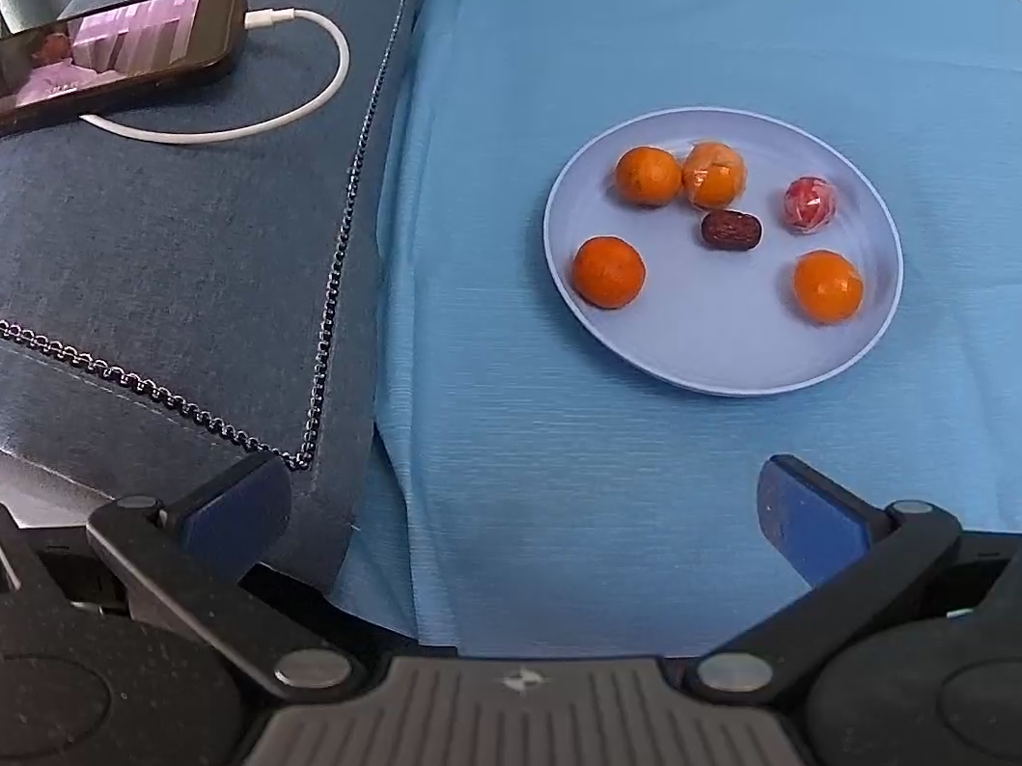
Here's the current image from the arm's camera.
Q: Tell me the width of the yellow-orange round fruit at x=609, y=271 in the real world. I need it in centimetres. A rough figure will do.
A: 4
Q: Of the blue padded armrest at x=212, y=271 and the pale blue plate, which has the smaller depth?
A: blue padded armrest
